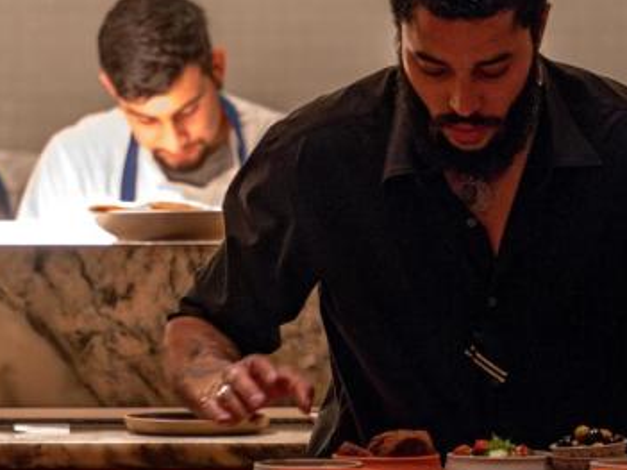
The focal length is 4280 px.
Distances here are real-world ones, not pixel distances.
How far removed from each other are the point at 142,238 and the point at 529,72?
2.32m

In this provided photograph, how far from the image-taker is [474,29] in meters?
5.32

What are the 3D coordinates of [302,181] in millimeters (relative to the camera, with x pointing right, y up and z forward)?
(-14, 72, 5727)

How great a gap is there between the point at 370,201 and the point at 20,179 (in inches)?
316

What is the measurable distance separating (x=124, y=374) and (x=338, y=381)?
201 cm

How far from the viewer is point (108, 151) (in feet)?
39.9

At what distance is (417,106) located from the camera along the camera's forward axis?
222 inches

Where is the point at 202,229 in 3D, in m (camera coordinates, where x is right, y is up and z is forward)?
(-0.20, 0.01, 7.84)

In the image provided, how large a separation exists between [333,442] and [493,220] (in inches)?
17.4

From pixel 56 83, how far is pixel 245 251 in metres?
8.33

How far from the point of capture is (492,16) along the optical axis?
533cm

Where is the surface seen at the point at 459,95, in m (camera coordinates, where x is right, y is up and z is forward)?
(0.18, 0.17, 5.36)

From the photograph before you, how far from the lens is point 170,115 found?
1131cm

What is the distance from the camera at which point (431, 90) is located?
5415 millimetres

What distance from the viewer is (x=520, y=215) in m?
5.62

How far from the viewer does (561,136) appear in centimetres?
564

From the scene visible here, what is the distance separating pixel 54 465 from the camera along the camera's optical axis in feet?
23.3

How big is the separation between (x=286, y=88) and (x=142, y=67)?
114 inches
